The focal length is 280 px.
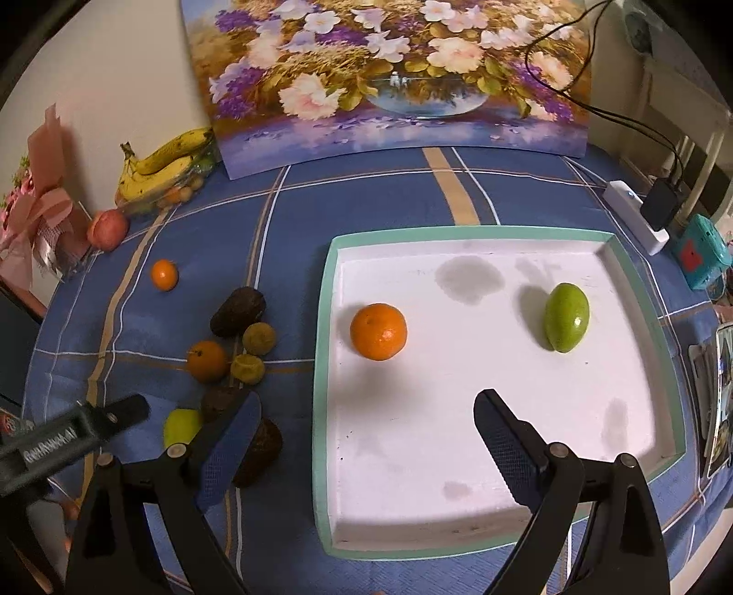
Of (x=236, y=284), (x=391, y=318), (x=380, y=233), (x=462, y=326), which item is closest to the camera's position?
(x=391, y=318)

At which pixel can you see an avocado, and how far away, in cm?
[238,311], 20.4 cm

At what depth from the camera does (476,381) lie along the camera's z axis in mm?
180

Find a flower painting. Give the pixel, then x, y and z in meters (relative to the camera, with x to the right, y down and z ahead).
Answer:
(394,73), at (0.037, -0.306, 0.259)

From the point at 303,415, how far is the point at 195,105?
0.506 meters

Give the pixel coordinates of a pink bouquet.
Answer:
[37, 220]

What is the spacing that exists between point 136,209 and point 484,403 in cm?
55.5

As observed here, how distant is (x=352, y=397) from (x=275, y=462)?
0.074 meters

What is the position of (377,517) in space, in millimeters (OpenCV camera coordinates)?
(8, 129, 143)

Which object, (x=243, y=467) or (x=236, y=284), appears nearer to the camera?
(x=243, y=467)

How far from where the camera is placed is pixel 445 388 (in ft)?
0.591

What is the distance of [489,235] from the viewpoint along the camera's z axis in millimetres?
219

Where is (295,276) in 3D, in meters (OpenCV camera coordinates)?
(-0.063, -0.034, 0.245)

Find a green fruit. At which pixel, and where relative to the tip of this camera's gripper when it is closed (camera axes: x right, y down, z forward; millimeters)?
(566,317), offset (141, -34, 32)

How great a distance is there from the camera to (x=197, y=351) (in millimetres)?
189

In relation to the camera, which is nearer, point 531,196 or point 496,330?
point 496,330

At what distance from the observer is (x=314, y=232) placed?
0.878 feet

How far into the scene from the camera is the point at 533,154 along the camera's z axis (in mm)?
320

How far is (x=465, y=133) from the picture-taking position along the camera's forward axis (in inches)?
12.50

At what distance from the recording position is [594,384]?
16.0 cm

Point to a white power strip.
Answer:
(635,220)

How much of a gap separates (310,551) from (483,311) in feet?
0.710
